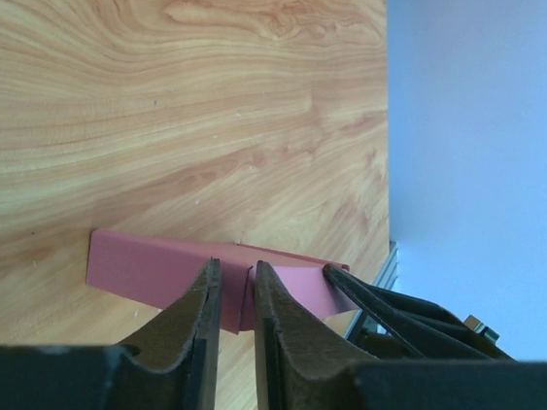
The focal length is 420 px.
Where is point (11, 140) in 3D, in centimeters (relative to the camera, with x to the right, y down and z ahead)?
(-9.7, -2.4, 14.7)

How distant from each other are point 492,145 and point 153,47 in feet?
2.124

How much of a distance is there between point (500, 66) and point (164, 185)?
63.8 cm

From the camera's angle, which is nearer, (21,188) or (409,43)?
(21,188)

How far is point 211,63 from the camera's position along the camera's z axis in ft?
0.853

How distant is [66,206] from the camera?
0.555 feet

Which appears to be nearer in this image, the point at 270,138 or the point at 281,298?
the point at 281,298

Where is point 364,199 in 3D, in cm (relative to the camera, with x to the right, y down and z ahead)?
(12.8, -0.7, 60.9)

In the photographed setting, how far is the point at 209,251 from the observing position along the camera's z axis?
0.586 ft

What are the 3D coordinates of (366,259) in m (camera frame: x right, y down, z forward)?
(0.138, 0.083, 0.640)

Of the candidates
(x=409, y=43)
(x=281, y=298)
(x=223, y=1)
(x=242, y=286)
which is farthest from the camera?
(x=409, y=43)

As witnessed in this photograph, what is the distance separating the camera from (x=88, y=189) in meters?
0.179

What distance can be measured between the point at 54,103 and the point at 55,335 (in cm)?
9.6

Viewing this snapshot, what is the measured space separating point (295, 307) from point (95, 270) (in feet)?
0.372

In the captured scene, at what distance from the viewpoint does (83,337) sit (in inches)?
7.03

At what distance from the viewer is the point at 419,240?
2.654ft

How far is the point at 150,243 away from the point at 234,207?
0.122 meters

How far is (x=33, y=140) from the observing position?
155 mm

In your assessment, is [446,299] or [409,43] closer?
[409,43]

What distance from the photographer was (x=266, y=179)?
33.3 cm

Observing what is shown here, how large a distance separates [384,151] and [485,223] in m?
0.225

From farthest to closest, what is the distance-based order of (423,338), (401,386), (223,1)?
(223,1), (423,338), (401,386)

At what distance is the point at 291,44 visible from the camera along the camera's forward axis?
14.39 inches
